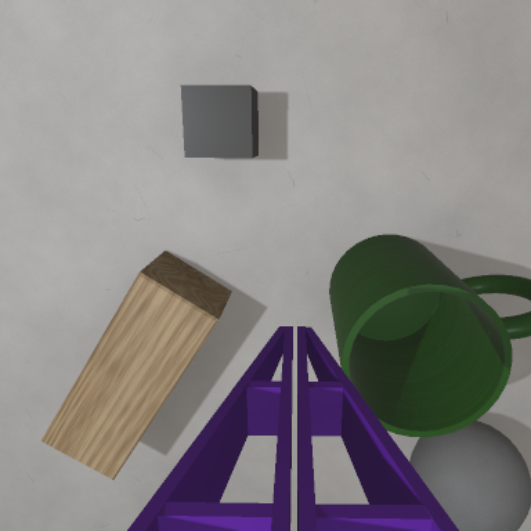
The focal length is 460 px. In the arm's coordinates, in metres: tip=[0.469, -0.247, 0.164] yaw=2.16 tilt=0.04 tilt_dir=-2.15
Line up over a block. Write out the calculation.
Block: at (220, 120)
Spot straight below the gripper: (300, 219)
Error right in the picture ≈ -0.038 m
Error up in the picture ≈ 0.053 m
Picture right, in the arm's axes = (cos(yaw), sin(yaw)) = (cos(2.16), sin(2.16)) = (-0.556, 0.831)
Picture up, in the arm's axes = (-sin(yaw), cos(yaw)) = (-0.831, -0.556)
Move = error right × picture right + error up × picture up = -0.038 × (-0.556, 0.831) + 0.053 × (-0.831, -0.556) = (-0.023, -0.061) m
New position = tip + move = (0.469, -0.247) + (-0.023, -0.061) = (0.446, -0.308) m
Distance to move = √((-0.023)² + (-0.061)²) = 0.065 m
Lined up before the move (within 0.02 m)? 0.065 ≥ 0.02, so no
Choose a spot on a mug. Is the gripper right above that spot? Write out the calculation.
Mug: at (426, 336)
Spot straight below the gripper: (300, 219)
Error right in the picture ≈ 0.073 m
Error up in the picture ≈ -0.064 m
Picture right, in the arm's axes = (cos(yaw), sin(yaw)) = (cos(2.16), sin(2.16)) = (-0.556, 0.831)
Picture up, in the arm's axes = (-sin(yaw), cos(yaw)) = (-0.831, -0.556)
Move = error right × picture right + error up × picture up = 0.073 × (-0.556, 0.831) + (-0.064) × (-0.831, -0.556) = (0.013, 0.096) m
New position = tip + move = (0.469, -0.247) + (0.013, 0.096) = (0.482, -0.151) m
Distance to move = √(0.013² + 0.096²) = 0.097 m
Lined up (within 0.02 m)? 0.097 ≥ 0.02, so no
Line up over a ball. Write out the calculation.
Ball: at (476, 477)
Spot straight below the gripper: (300, 219)
Error right in the picture ≈ 0.093 m
Error up in the picture ≈ -0.125 m
Picture right, in the arm's axes = (cos(yaw), sin(yaw)) = (cos(2.16), sin(2.16)) = (-0.556, 0.831)
Picture up, in the arm's axes = (-sin(yaw), cos(yaw)) = (-0.831, -0.556)
Move = error right × picture right + error up × picture up = 0.093 × (-0.556, 0.831) + (-0.125) × (-0.831, -0.556) = (0.052, 0.147) m
New position = tip + move = (0.469, -0.247) + (0.052, 0.147) = (0.521, -0.100) m
Distance to move = √(0.052² + 0.147²) = 0.156 m
Lined up before the move (within 0.02 m)? 0.156 ≥ 0.02, so no
